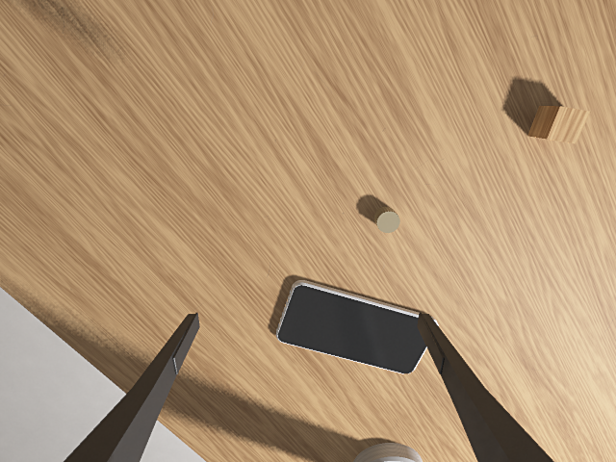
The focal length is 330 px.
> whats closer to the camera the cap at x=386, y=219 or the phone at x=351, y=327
cap
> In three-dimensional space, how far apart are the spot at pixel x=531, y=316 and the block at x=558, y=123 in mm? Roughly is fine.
196
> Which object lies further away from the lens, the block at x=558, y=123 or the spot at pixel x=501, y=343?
spot at pixel x=501, y=343
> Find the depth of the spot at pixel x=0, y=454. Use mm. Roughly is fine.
1365
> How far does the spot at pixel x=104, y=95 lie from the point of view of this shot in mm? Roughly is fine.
264
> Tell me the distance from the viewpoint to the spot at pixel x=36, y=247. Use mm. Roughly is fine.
313
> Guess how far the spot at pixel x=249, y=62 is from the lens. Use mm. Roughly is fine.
255
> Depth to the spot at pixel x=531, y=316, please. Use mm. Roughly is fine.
340
